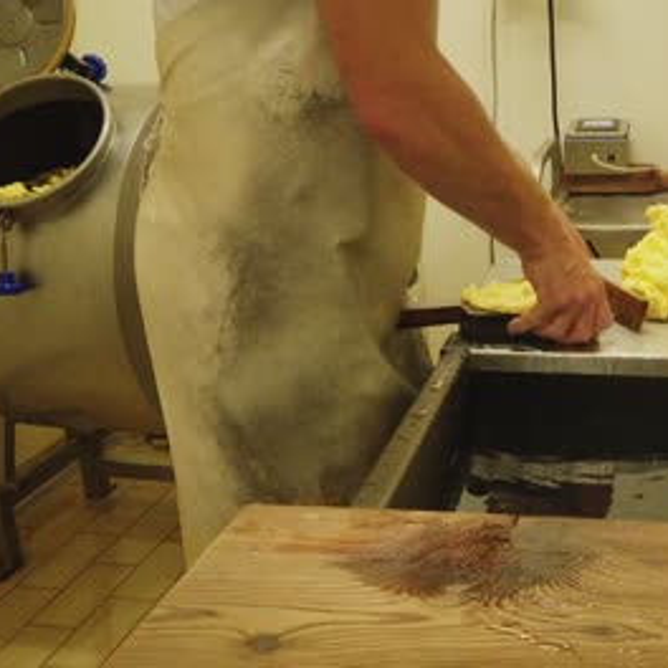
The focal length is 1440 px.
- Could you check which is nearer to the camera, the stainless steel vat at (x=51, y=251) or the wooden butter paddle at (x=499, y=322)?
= wooden butter paddle
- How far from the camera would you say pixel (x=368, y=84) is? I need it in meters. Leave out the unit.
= 1.46
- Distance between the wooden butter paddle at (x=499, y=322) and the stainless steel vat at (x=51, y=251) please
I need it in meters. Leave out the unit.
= 0.93
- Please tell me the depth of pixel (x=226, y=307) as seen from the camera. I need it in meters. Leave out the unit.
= 1.56
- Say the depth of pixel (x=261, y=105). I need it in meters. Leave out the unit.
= 1.53
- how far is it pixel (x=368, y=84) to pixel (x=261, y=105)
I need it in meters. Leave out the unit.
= 0.14
